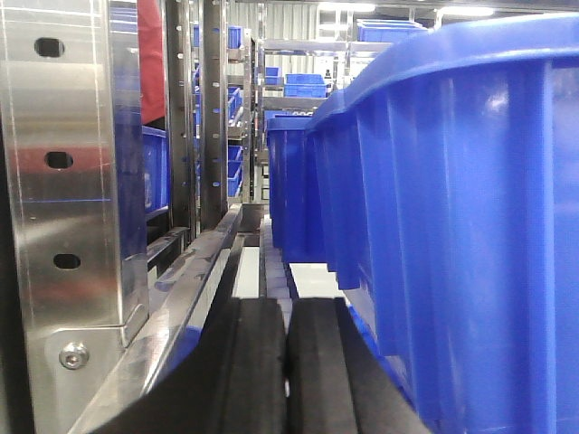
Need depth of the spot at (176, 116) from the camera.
In this image, the depth of the spot at (176, 116) is roughly 84.0 centimeters.
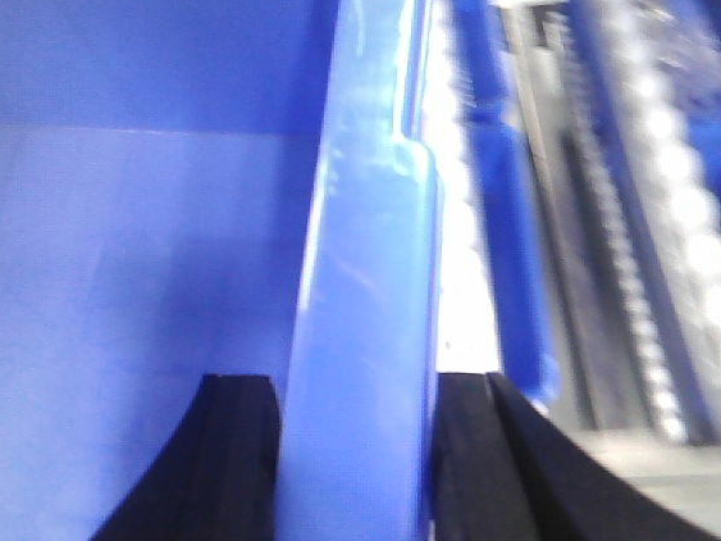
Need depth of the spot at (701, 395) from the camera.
In this image, the depth of the spot at (701, 395) is roughly 34.3 centimeters.
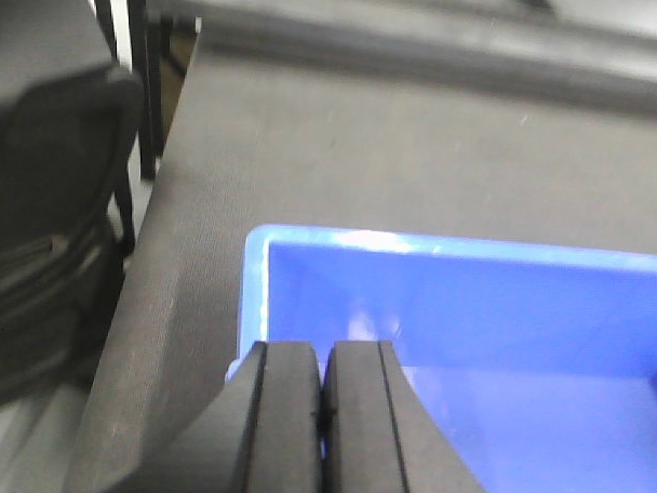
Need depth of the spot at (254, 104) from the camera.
In this image, the depth of the spot at (254, 104) is roughly 82.9 centimeters.
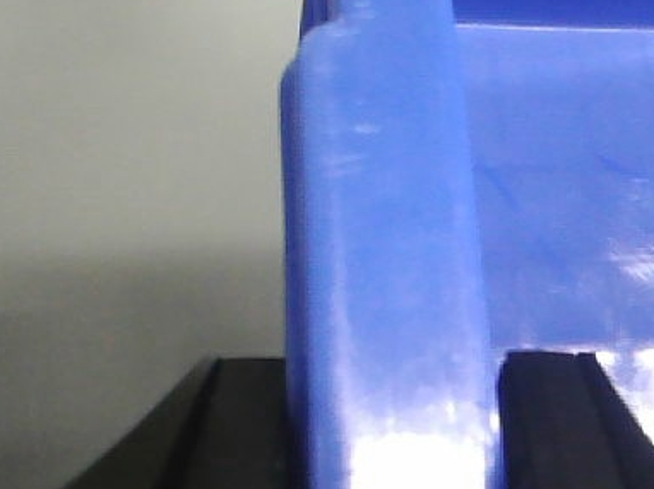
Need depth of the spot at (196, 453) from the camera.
In this image, the depth of the spot at (196, 453) is roughly 8.8 centimeters.
